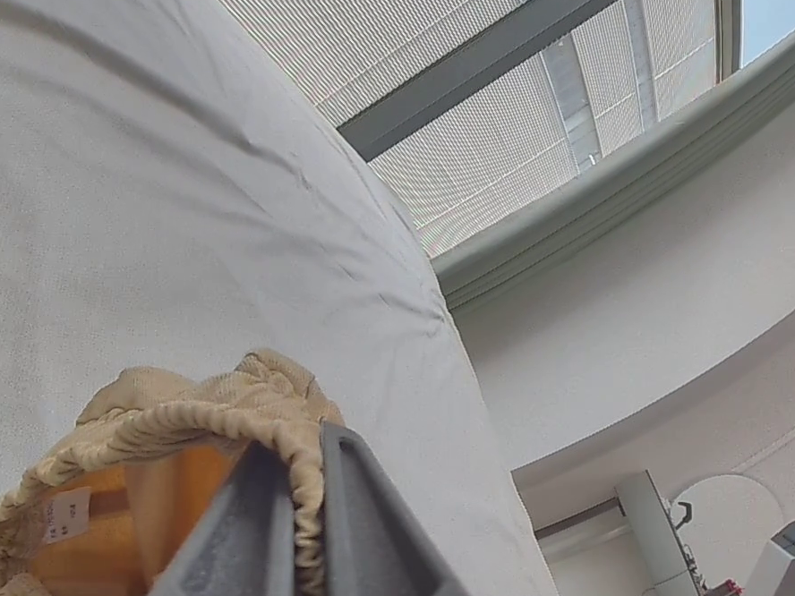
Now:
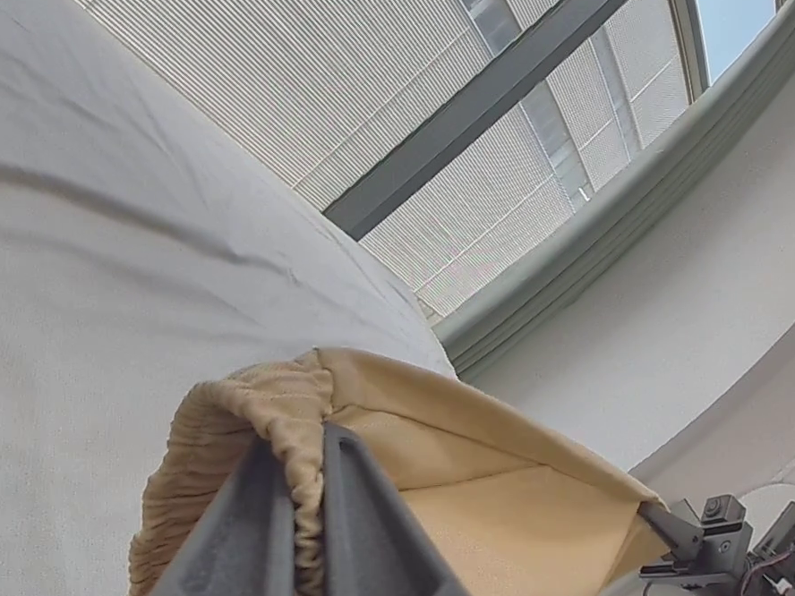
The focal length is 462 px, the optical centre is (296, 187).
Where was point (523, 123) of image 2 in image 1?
[542, 77]
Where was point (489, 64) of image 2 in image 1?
[516, 9]
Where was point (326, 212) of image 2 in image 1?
[337, 129]
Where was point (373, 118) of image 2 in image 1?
[394, 47]
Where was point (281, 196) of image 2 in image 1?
[297, 103]
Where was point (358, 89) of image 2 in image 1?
[383, 15]
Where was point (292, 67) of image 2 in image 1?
out of view
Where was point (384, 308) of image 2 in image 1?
[382, 235]
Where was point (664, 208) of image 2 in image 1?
[668, 187]
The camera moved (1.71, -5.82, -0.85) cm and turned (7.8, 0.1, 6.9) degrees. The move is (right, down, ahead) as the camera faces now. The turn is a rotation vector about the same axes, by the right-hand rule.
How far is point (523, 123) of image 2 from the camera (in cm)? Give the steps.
Match in image 1: (542, 77)
Lens distortion: too large to triangulate
Depth by eye ~ 150.4 cm
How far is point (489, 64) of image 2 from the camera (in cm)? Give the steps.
Match in image 1: (516, 9)
Lens distortion: too large to triangulate
Depth by eye ~ 147.1 cm
